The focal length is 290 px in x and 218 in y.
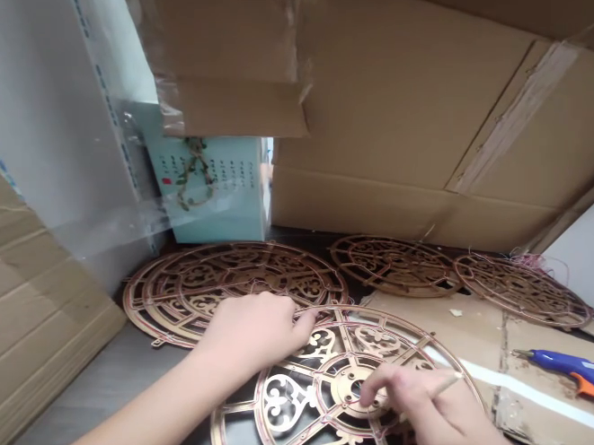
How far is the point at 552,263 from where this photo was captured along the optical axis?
549 mm

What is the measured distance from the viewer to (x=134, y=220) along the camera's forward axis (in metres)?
0.341

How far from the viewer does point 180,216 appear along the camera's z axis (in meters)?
0.442

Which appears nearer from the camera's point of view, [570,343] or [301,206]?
[570,343]

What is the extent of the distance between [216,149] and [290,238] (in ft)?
0.738

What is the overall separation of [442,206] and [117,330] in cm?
58.0

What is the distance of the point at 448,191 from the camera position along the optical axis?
0.535 metres

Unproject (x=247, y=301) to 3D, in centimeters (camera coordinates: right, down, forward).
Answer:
(-4.8, 10.5, 28.5)

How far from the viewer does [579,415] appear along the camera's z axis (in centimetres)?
21.3

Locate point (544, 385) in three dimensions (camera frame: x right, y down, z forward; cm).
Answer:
(28.7, 25.1, 25.2)

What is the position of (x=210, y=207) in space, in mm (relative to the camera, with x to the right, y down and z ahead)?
(-126, -26, 475)

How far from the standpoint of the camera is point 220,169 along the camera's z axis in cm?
45.4

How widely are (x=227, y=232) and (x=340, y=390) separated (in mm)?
360

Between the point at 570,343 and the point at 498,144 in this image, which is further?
the point at 498,144

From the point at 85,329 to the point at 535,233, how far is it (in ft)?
2.582

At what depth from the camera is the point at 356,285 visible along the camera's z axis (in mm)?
420

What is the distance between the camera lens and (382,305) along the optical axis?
15.00 inches

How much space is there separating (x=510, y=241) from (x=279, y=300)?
0.598 meters

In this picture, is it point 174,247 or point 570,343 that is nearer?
point 570,343

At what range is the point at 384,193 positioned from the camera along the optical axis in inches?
22.20

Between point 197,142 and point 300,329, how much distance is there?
0.333 metres
